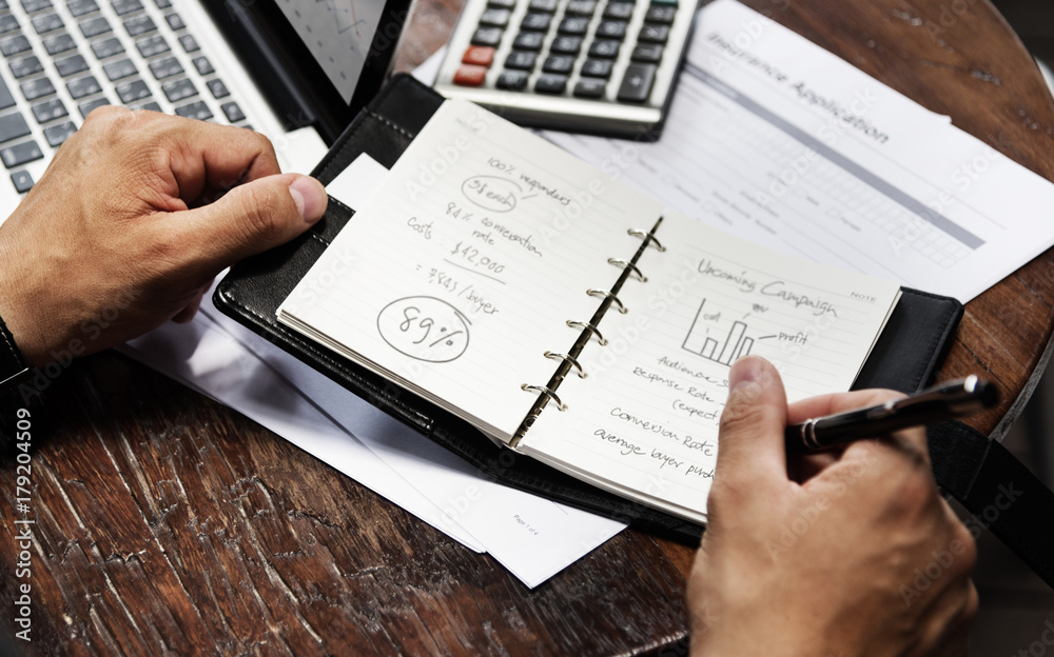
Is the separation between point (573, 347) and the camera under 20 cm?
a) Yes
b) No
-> b
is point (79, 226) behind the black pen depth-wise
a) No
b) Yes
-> b
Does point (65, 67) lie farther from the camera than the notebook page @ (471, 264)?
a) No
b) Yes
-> b
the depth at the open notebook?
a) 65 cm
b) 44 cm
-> b
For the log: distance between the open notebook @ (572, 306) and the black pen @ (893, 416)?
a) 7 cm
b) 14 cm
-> b
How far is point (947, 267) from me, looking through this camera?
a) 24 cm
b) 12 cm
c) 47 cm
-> c
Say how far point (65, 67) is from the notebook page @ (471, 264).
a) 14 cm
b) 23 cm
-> b
